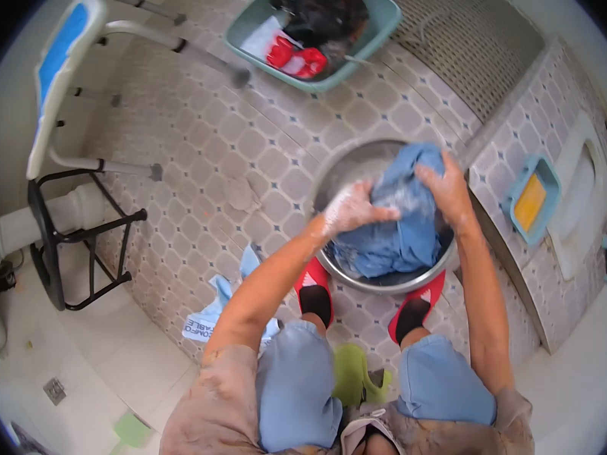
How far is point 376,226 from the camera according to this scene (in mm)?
426

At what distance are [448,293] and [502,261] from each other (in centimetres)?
18.8

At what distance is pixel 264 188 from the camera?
562 mm

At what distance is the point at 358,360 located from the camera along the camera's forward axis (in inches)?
21.76

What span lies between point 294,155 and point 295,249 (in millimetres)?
270

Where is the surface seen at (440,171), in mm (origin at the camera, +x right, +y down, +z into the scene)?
(201, -86, 293)

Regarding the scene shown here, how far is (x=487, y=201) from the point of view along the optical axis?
14.11 inches

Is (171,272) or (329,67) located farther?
(171,272)

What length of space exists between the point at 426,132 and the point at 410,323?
0.464 m

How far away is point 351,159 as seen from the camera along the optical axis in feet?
1.528

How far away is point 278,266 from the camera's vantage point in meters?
0.346

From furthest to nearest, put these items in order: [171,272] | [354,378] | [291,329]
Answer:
[171,272] > [354,378] > [291,329]

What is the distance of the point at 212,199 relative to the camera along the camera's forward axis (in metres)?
0.598

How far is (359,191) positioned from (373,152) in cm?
15.0

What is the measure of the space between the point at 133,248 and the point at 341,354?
0.811m

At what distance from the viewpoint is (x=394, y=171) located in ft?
1.100

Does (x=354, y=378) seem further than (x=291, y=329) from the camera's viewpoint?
Yes

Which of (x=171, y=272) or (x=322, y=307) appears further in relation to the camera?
(x=171, y=272)

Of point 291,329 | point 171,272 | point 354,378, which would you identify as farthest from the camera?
point 171,272

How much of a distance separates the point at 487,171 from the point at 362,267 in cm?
33.7

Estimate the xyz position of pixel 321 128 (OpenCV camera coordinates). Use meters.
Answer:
(0.040, -0.230, 0.503)

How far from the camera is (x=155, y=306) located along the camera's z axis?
76.0 centimetres

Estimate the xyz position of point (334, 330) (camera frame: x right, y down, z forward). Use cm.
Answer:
(8.7, 29.1, 61.2)
